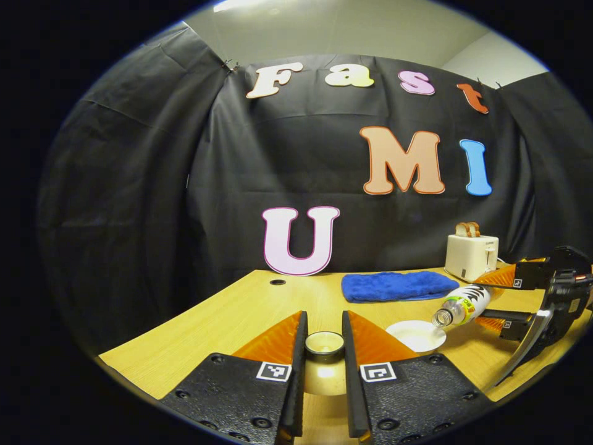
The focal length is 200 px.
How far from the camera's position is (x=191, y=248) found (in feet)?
2.245

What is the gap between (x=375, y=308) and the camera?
38.4 centimetres

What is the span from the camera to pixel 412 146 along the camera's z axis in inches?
25.30

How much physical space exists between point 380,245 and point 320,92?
0.842 metres

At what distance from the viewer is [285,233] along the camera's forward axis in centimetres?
77.0

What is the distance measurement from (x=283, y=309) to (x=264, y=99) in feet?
3.304

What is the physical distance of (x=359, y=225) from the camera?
71.9cm

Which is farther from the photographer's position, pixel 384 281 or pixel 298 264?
pixel 298 264

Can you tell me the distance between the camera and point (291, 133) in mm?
771

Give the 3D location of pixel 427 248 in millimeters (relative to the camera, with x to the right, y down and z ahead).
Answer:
(508, 115, 647)

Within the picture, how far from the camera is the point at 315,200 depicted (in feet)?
2.486

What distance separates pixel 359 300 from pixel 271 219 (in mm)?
489

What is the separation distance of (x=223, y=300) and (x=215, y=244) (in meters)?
0.318

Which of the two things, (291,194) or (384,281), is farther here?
(291,194)

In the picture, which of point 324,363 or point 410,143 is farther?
point 410,143

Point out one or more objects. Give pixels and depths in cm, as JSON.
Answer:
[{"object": "wooden table", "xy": [228, 322], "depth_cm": 33.1}, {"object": "toaster", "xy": [471, 254], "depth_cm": 40.7}, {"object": "teacup lid", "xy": [325, 344], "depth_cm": 9.2}, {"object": "blue cloth", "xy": [397, 286], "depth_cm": 44.7}]

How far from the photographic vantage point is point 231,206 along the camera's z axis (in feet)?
2.514

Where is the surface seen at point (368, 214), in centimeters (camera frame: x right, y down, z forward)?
(26.9, -3.7, 70.7)
